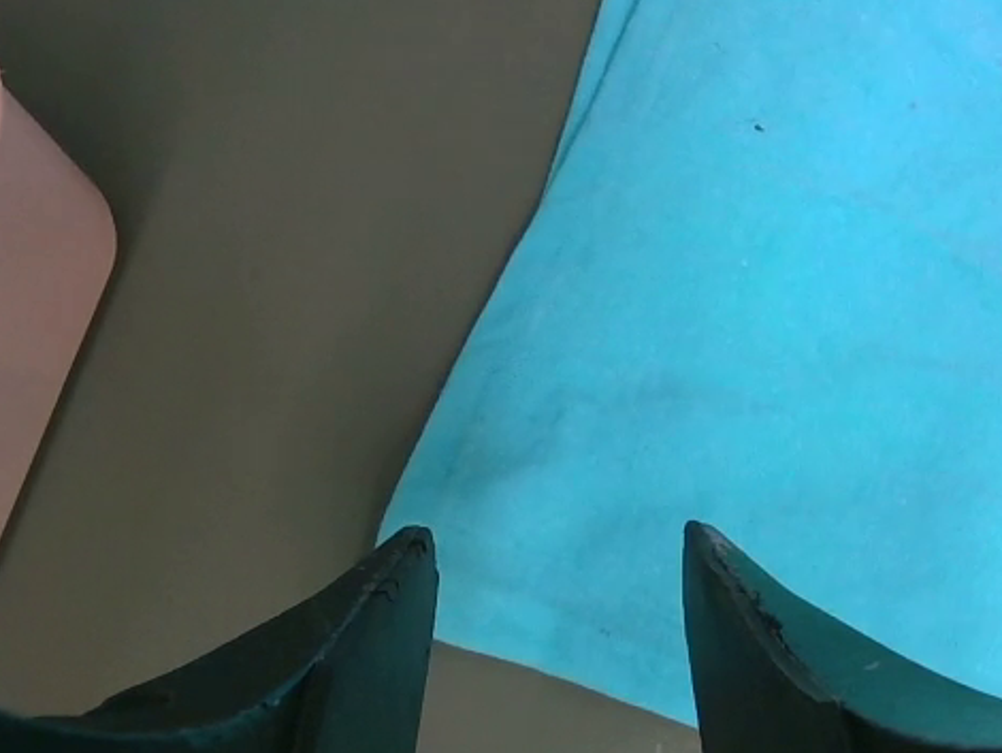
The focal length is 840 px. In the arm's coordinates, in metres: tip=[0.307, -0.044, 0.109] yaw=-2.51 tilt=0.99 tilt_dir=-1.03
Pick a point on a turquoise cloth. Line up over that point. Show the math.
Turquoise cloth: pixel (860, 297)
Where the gripper would land: (516, 541)
Gap right in the picture ≈ 0.104 m
Gap up in the picture ≈ 0.073 m
Picture right, in the arm's axes = (cos(yaw), sin(yaw)) = (cos(-2.51), sin(-2.51)) = (-0.807, -0.590)
Picture up, in the arm's axes = (-sin(yaw), cos(yaw)) = (0.590, -0.807)
Move = gap right × picture right + gap up × picture up = 0.104 × (-0.807, -0.590) + 0.073 × (0.590, -0.807) = (-0.041, -0.120) m
Target = tip + move = (0.307, -0.044) + (-0.041, -0.120) = (0.266, -0.164) m
Distance to move = √((-0.041)² + (-0.120)²) = 0.127 m
Lined up before the move (within 0.02 m)? 0.127 ≥ 0.02, so no
